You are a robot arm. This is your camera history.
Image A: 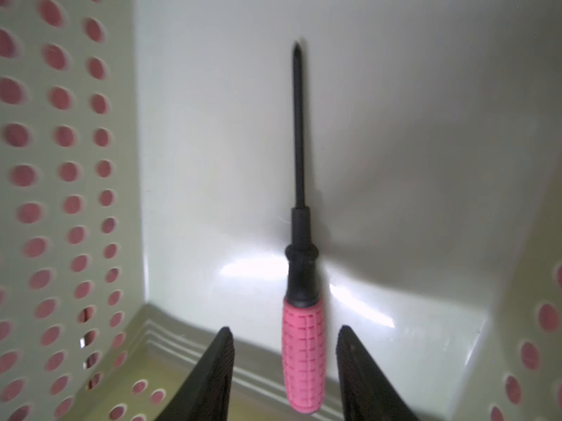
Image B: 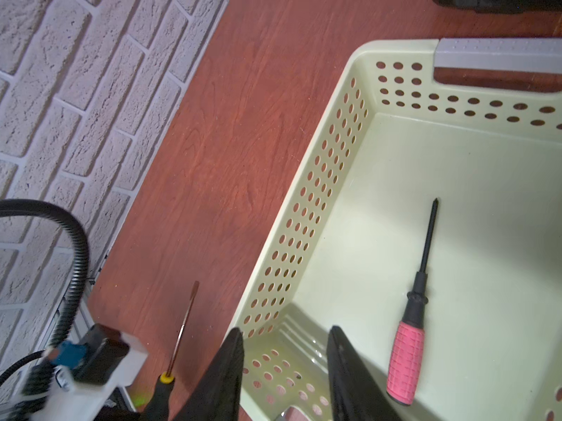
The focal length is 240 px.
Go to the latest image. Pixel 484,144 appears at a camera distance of 8 inches.
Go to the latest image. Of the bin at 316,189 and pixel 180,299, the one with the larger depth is pixel 180,299.
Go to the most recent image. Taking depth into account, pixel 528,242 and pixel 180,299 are 16 inches apart.
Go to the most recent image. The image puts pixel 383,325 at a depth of 8 inches.
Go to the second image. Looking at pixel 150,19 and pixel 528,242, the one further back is pixel 150,19.
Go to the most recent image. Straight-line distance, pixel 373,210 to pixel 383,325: 4 inches.
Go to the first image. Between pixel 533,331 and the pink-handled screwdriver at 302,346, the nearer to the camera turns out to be pixel 533,331.
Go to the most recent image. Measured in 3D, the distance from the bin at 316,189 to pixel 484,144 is 6 inches.
